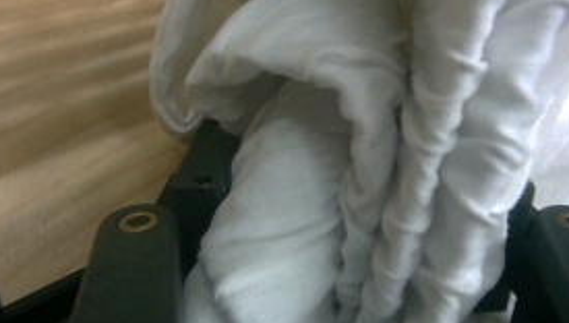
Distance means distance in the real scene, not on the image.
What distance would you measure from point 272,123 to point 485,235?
3.9cm

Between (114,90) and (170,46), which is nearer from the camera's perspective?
(170,46)

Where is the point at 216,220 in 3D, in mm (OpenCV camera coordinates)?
(-11, 10, 74)

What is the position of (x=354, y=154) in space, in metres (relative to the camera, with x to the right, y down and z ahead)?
(0.011, -0.001, 0.069)

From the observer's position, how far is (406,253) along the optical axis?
68 millimetres

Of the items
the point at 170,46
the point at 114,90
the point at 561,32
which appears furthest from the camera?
the point at 114,90

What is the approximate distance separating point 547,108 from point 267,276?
0.05m

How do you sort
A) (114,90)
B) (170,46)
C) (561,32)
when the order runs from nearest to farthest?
(561,32)
(170,46)
(114,90)

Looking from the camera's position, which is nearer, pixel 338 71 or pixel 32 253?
pixel 338 71

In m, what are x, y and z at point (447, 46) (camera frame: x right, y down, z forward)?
(0.022, -0.015, 0.059)

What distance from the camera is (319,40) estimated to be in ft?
0.23

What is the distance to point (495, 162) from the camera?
0.06 m

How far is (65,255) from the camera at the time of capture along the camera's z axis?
0.305ft

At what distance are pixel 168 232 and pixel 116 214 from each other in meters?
0.01

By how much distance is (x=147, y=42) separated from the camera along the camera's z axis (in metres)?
0.12

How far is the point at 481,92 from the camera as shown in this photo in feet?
0.20

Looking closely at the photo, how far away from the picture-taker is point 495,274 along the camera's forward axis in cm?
7.0

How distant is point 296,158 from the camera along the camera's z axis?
7.5 cm

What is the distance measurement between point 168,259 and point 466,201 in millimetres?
43

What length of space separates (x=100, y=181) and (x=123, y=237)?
38 millimetres

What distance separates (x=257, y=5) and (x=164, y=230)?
4.0cm

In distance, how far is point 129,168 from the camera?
0.343 ft

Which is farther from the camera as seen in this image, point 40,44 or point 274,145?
point 40,44
